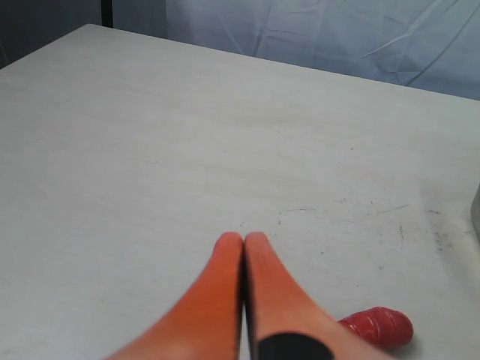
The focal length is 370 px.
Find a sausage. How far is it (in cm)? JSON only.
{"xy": [385, 328], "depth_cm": 25.1}
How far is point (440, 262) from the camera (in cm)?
33.8
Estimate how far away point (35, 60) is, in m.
0.566
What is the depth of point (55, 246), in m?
0.304
